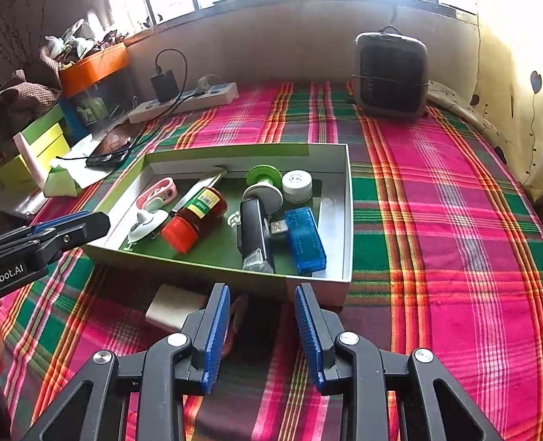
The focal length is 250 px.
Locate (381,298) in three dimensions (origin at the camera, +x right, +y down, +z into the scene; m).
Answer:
(0.078, 0.054, 0.160)

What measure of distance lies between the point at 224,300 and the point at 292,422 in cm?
9.0

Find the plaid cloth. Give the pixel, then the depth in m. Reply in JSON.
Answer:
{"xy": [447, 240], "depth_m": 0.182}

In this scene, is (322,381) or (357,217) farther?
(357,217)

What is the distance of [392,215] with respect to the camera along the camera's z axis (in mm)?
210

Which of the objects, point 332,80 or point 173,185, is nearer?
point 173,185

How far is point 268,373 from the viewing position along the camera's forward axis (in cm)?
13.7

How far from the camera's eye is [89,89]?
1.526 feet

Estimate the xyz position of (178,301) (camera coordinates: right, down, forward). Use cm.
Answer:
(-6.3, 5.5, 15.7)

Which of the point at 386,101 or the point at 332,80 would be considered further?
the point at 332,80

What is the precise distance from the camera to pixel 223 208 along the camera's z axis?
22.1cm

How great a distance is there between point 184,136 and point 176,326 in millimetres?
308

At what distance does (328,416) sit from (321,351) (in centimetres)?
8.4

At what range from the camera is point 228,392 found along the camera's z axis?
0.130 metres

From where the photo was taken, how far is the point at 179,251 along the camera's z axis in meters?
0.200

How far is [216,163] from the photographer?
27.6 cm

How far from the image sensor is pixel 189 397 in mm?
128

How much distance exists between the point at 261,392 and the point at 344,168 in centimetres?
21.2
